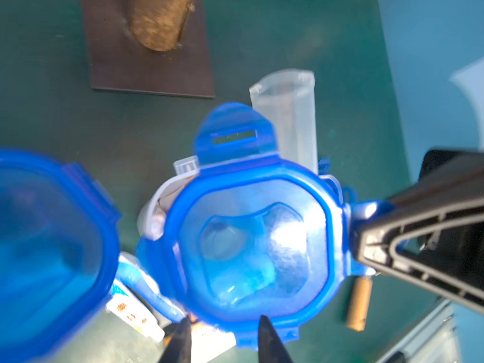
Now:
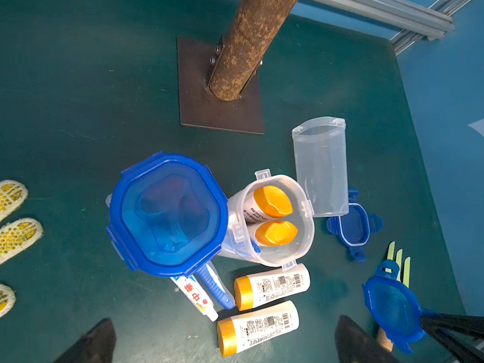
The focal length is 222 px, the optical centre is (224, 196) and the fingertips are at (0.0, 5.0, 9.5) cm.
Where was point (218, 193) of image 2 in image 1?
[101, 209]
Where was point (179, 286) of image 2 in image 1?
[109, 307]
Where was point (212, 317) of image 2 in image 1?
[157, 336]
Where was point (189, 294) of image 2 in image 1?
[123, 314]
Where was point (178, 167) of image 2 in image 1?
[11, 175]
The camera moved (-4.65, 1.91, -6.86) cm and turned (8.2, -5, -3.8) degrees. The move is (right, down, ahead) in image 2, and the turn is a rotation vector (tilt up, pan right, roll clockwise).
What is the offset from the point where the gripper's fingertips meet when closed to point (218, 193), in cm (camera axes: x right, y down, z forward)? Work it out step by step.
In image 1: (101, 209)
Lens distortion: small
Without the rotation = (101, 209) rotated by (-8.2, 5, 3.8) degrees = (122, 233)
Disparity in x = 122 - 218 = -96 px
Pixels from centre = 122 - 224 = -102 px
Depth = (focal length × move right - pixels from centre × move ahead) / disparity = (222 × (-4.65) - (-102) × (-6.86)) / (-96) = (-1032.3 - 699.72) / (-96) = -1732.02 / (-96) = 18.0 cm
Right of the camera = (x - centre x) × depth / focal length = (218 - 224) × 18.0 / 222 = -0.5 cm
Down from the camera = (y - centre y) × depth / focal length = (193 - 196) × 18.0 / 222 = -0.2 cm
From the fingertips = (right, down, depth) - fingertips = (-0.5, -0.2, 18.0) - (0.0, 5.0, 9.5) = (-0.5, -5.2, 8.5) cm
Would closing now pinch that exact spot? no
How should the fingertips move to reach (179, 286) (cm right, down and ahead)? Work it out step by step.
In image 1: (109, 307)
Lens distortion: small
Without the rotation = (109, 307) rotated by (-8.2, 5, 3.8) degrees = (116, 336)
Disparity in x = 116 - 179 = -63 px
Pixels from centre = 116 - 224 = -108 px
Depth = (focal length × move right - pixels from centre × move ahead) / disparity = (222 × (-4.65) - (-108) × (-6.86)) / (-63) = (-1032.3 - 740.88) / (-63) = -1773.18 / (-63) = 28.1 cm
Right of the camera ≈ -5.6 cm
Down from the camera ≈ 10.6 cm
From the fingertips = (right, down, depth) - fingertips = (-5.6, 10.6, 28.1) - (0.0, 5.0, 9.5) = (-5.6, 5.6, 18.6) cm
Would closing now pinch that exact spot? no
